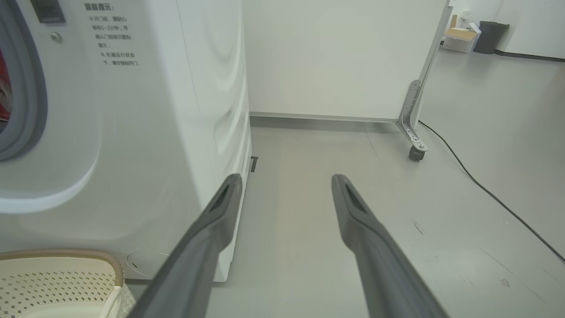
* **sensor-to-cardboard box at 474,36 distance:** 214.2cm
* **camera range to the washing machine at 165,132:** 21.2cm
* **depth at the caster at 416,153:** 76.9cm
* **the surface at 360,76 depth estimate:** 75.9cm
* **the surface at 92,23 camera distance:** 15.4cm
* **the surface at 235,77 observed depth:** 42.9cm
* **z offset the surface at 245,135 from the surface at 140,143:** 36.4cm
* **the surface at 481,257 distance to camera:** 50.8cm
